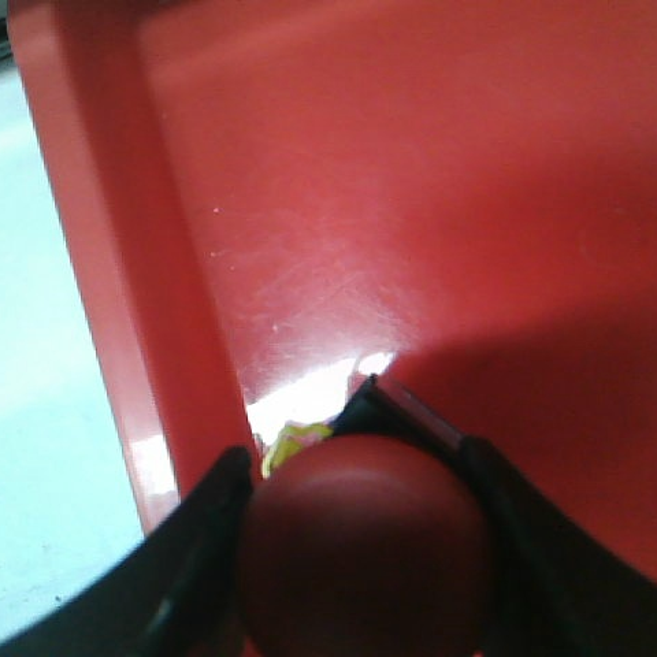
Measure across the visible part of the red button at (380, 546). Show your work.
Actual size ≈ 3.3 cm
Opposite edges: (241, 546), (490, 546)
Size in pixels = 490 - 241 = 249 px
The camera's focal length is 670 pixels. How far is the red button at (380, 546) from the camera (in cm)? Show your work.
Distance = focal length * actual size / size in pixels = 670 * 3.3 / 249 = 8.9 cm
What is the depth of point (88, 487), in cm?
20.5
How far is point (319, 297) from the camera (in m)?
0.197
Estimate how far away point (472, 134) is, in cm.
19.4
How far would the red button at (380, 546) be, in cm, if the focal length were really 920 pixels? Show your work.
Distance = focal length * actual size / size in pixels = 920 * 3.3 / 249 = 12.2 cm
